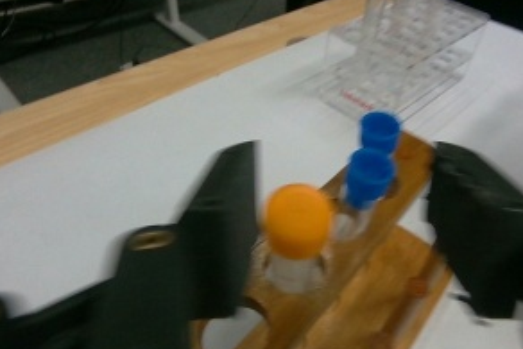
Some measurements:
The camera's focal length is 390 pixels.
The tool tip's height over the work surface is 13.0 cm.
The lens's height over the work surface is 21.1 cm.
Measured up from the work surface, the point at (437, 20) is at 7.0 cm.
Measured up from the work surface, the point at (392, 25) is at 6.7 cm.
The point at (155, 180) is 0.0 cm above the work surface.
